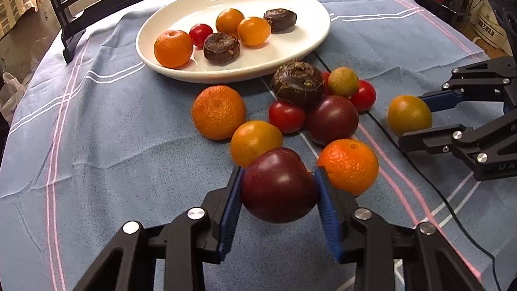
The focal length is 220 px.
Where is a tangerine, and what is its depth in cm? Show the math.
Pixel: (219, 109)
Edge pixels: (200, 132), (235, 91)
Apparent span = sqrt((235 - 200)^2 + (132 - 91)^2) = 54 px
Physical span ≈ 4.3 cm
Distance from the camera = focal length * physical span / apparent span = 220 * 4.3 / 54 = 17.5 cm
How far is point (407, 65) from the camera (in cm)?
25.5
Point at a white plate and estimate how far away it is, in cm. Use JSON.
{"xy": [201, 7], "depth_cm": 31.7}
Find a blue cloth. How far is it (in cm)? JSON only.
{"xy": [105, 146], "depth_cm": 16.2}
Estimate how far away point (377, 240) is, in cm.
6.1
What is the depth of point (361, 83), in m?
0.190
